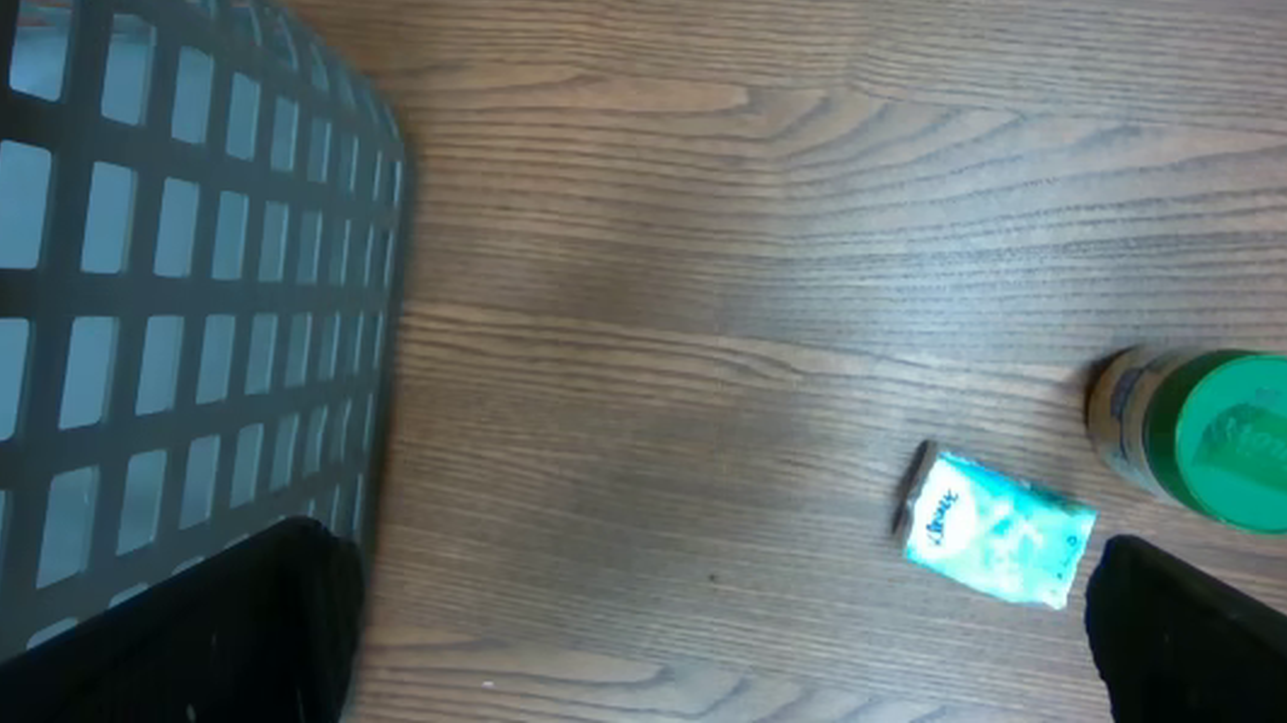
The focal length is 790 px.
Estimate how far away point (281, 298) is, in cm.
26.7
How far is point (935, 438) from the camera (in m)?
0.374
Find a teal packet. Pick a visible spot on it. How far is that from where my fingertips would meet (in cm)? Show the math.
Where the fingertips would meet: at (709, 568), depth ≈ 9.5 cm
Teal packet: at (990, 530), depth ≈ 34.3 cm
Forward = object depth − fingertip depth = 34.3 − 9.5 = 24.8 cm
Right of the fingertips ≈ 12.1 cm
Down from the fingertips ≈ 7.2 cm
Total distance = √(forward² + right² + down²) = √(24.8² + 12.1² + 7.2²) = 28.5 cm
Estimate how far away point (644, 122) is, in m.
0.389
